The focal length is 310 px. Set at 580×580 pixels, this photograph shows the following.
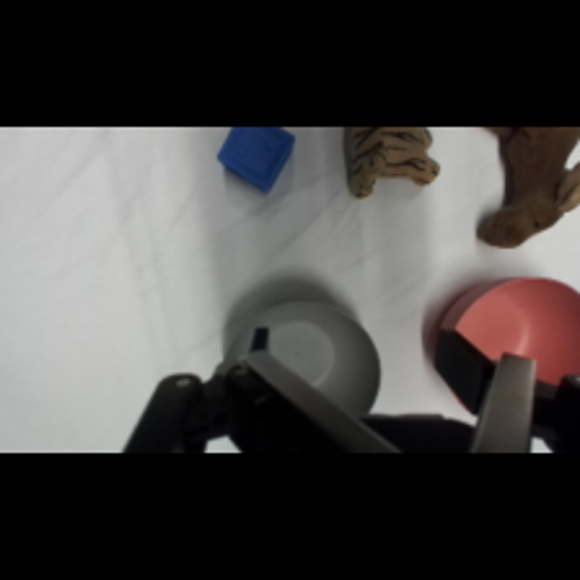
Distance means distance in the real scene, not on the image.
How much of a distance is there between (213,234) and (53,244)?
18.0cm

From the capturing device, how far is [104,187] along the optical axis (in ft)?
1.127

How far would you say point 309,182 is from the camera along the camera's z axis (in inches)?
14.01

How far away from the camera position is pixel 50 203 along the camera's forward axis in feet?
1.127

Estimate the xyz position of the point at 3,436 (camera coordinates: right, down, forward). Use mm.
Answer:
(-366, 182, 399)

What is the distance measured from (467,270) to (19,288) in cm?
53.3

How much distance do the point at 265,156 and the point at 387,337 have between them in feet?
0.852

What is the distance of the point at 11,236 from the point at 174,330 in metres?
0.203

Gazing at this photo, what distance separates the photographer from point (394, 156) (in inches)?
11.25

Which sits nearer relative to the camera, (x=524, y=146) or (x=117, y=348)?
(x=524, y=146)

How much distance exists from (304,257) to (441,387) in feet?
0.842

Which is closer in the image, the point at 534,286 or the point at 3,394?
the point at 534,286

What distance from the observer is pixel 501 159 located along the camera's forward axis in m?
0.363

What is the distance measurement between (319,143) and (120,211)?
0.235m

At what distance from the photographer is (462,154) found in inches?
14.16

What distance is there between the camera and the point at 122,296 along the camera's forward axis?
0.370m

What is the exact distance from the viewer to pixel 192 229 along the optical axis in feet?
1.176

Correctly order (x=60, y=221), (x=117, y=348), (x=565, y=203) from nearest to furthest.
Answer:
(x=565, y=203)
(x=60, y=221)
(x=117, y=348)

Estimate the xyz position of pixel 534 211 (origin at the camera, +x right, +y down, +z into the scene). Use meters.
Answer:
(0.256, -0.087, 0.329)

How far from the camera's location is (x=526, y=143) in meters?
0.324

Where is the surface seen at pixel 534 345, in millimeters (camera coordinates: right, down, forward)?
(315, 67, 405)

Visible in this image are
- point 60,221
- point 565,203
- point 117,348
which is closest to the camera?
point 565,203

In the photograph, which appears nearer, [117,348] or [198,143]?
[198,143]
